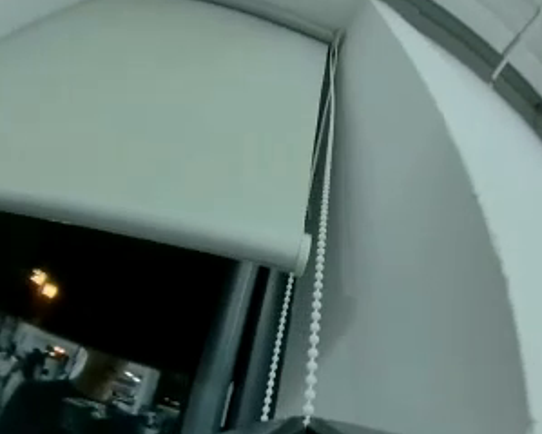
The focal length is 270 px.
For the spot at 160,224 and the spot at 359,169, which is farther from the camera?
spot at 160,224
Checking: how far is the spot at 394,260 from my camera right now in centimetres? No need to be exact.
14
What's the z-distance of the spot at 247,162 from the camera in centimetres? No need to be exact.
42
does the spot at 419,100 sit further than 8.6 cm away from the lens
Yes
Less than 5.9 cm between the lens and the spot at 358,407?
No
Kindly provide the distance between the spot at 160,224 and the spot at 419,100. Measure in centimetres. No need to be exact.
28
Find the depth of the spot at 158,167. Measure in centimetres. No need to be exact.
36
